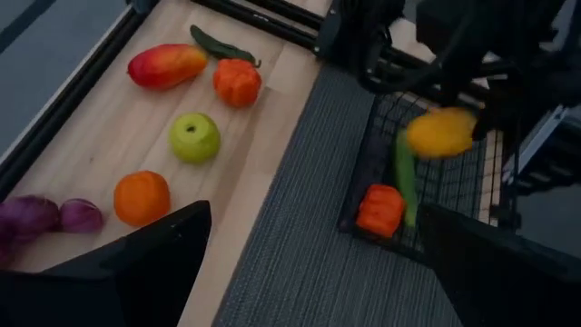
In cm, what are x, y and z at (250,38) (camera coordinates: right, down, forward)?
(-8.1, -24.3, 55.7)

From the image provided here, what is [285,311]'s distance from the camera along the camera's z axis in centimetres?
40.6

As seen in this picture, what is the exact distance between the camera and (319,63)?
56.5 centimetres

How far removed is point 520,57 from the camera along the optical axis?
24.8 cm

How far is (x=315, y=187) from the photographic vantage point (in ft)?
1.564

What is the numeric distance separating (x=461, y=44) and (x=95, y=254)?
281 millimetres

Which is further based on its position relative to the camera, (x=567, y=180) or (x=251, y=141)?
(x=567, y=180)

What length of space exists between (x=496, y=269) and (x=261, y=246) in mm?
380

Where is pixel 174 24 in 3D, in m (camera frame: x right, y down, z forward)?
(-0.217, -0.261, 0.538)

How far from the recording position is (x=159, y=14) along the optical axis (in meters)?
0.539

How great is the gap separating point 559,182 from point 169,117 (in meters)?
0.815

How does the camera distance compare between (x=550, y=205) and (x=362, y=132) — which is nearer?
(x=362, y=132)

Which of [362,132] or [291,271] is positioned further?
[362,132]

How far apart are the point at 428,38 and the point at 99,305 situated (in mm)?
304

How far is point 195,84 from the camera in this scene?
1.641ft

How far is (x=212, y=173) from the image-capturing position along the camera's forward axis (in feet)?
1.488

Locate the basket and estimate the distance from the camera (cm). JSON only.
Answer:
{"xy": [427, 183], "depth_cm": 51.9}

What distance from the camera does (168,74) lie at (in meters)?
0.454
